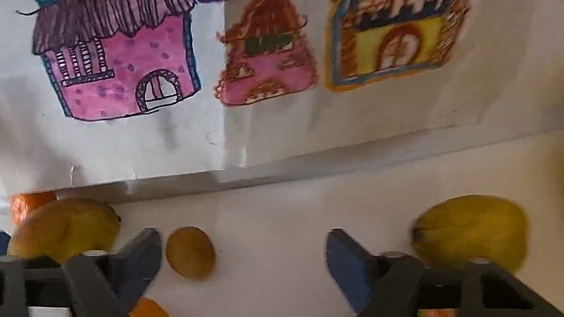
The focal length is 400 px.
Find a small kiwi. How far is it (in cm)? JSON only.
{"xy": [190, 251], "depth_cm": 20.3}
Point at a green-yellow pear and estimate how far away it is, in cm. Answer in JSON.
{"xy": [469, 235], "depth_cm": 17.3}
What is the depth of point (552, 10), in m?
0.189
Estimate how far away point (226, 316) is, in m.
0.197
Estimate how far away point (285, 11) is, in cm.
16.5
